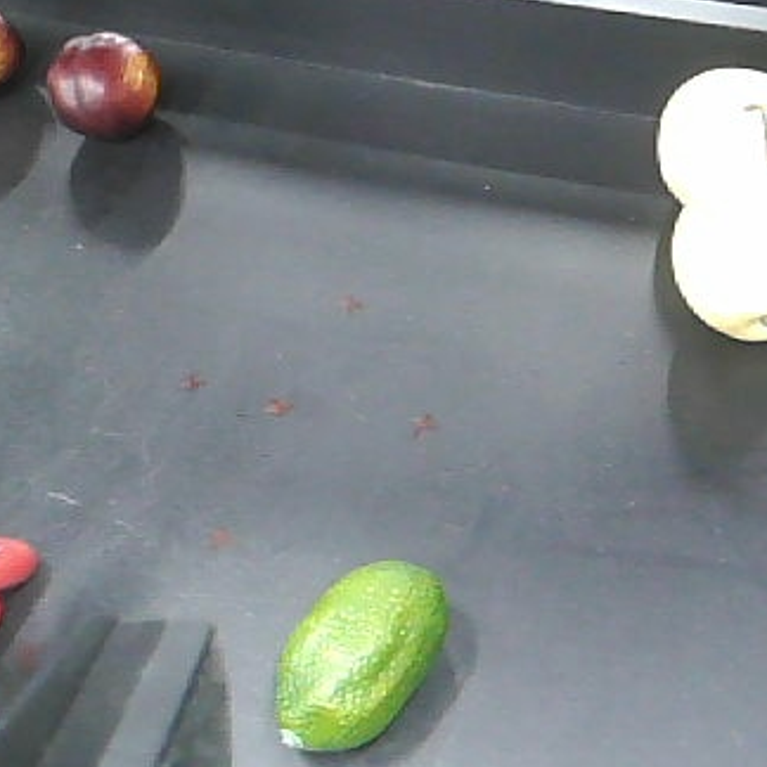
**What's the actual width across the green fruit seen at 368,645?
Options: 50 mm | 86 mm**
50 mm

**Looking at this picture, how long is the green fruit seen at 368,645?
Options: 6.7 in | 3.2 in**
3.2 in

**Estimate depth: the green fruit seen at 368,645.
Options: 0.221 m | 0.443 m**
0.443 m

